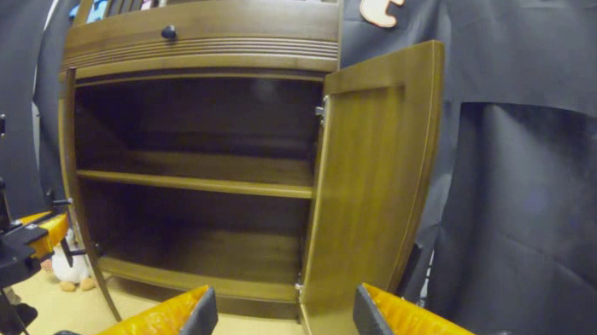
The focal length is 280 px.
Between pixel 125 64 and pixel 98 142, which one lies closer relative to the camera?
pixel 125 64

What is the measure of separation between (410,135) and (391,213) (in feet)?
0.238

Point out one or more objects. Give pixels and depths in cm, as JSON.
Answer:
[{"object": "wooden shoe cabinet", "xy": [204, 35], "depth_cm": 38.9}, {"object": "knob", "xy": [168, 32], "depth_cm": 36.8}]

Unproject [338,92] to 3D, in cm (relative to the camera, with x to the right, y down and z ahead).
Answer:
(5.6, -11.8, 36.2)

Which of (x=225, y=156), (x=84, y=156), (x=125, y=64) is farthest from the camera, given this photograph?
(x=225, y=156)

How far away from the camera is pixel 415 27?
917 mm

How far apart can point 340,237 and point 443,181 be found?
34.28 inches

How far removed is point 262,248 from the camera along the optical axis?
74.5 cm

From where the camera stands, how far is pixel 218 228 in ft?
2.728

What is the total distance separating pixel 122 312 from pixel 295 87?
832 millimetres

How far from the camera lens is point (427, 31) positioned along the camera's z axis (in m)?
0.921

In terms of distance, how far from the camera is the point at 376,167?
0.246 meters

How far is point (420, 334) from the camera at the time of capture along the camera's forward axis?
0.085 metres

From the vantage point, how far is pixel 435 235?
104.6 cm

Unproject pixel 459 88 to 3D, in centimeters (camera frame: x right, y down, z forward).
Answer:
(60.7, -35.0, 86.2)

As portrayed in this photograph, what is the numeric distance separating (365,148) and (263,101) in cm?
53.8

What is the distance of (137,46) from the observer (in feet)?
1.251

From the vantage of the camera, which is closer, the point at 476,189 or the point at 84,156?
the point at 84,156
